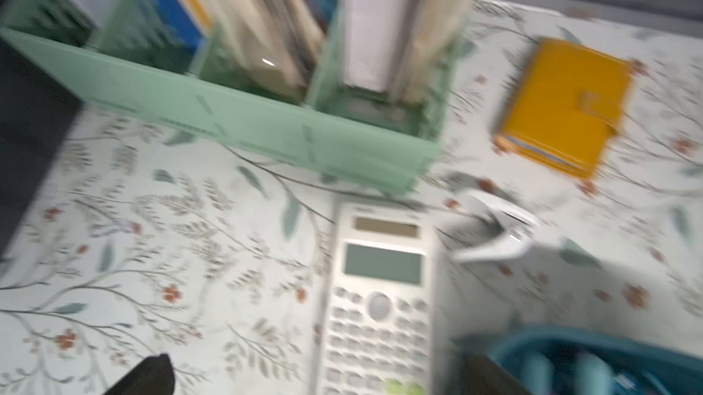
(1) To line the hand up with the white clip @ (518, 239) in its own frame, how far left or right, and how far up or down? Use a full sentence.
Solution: In the tool frame, pointing the fingers straight at the white clip @ (518, 239) calls for a shift of 0.150 m to the right and 0.036 m down.
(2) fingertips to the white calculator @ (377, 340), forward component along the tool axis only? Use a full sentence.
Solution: Counting only the direction the gripper points, the white calculator @ (377, 340) is ahead of the jaw tips by 0.087 m.
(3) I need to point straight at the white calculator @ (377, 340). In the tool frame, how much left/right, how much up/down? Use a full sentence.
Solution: The sideways and vertical offset from the gripper's axis to the white calculator @ (377, 340) is 0.047 m to the right and 0.093 m down.
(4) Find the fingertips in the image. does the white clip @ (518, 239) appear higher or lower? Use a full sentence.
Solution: In the image, the white clip @ (518, 239) appears higher than the fingertips.
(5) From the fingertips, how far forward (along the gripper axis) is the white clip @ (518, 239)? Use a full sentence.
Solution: The approach-axis offset between the TCP and the white clip @ (518, 239) is 0.120 m.
